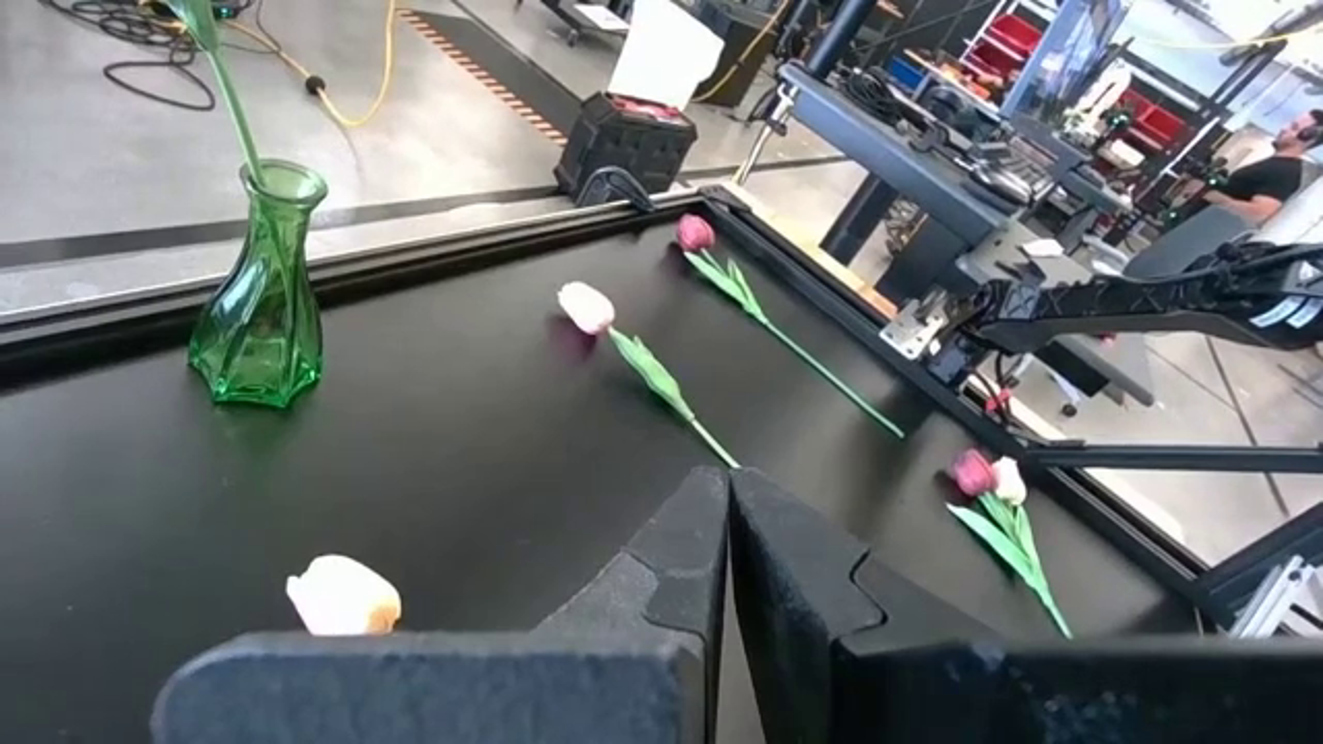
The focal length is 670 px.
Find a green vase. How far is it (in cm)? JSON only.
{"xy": [255, 348], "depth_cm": 36.4}
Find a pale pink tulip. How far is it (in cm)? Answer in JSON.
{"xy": [586, 302], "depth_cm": 55.8}
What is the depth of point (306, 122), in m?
2.287
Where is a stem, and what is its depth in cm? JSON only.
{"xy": [770, 323], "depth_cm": 71.9}
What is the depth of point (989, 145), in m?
1.248
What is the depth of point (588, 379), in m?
0.523
